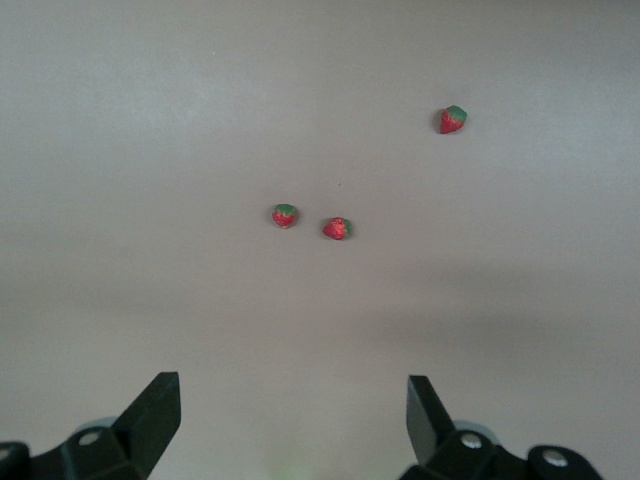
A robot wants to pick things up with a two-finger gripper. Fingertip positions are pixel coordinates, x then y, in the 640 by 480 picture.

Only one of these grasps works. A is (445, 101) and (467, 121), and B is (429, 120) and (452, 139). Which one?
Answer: A

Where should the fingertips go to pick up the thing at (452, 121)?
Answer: [[444, 100], [454, 139]]

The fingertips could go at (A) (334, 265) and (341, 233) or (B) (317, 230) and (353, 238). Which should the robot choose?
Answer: B

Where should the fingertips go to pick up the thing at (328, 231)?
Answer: [[332, 243], [343, 210]]

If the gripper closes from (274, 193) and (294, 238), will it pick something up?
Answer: Yes

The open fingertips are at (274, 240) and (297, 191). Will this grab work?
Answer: Yes

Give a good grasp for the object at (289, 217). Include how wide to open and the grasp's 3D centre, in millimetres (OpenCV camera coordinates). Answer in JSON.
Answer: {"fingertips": [[269, 204], [297, 226]], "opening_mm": 51, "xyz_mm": [-56, -37, 558]}

